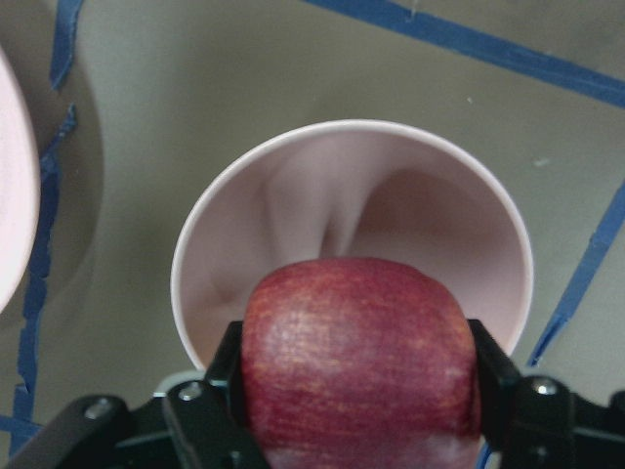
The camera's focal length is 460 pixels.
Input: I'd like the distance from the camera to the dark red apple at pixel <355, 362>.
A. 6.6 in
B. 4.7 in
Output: B
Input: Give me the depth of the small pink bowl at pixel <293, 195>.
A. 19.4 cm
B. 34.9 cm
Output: A
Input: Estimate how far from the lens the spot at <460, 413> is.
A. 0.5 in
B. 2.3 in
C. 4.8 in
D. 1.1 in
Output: C
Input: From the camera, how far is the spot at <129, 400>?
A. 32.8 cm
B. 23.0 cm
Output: B
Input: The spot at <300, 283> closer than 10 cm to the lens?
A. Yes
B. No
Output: B
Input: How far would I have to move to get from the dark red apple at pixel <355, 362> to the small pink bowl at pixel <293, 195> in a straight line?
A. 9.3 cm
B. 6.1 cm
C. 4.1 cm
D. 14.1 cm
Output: A
